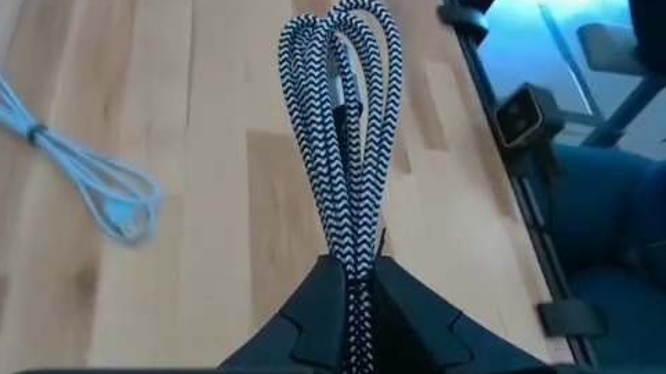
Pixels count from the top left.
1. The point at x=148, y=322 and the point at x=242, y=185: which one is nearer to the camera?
The point at x=148, y=322.
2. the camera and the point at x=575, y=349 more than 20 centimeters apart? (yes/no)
Yes.
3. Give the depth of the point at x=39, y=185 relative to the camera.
Roughly 26.2 centimeters.
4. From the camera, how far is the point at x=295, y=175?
Roughly 32.9 centimeters.
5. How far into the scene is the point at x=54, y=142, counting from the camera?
Roughly 27.6 centimeters.
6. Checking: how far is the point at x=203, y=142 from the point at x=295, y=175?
Roughly 6.9 centimeters.
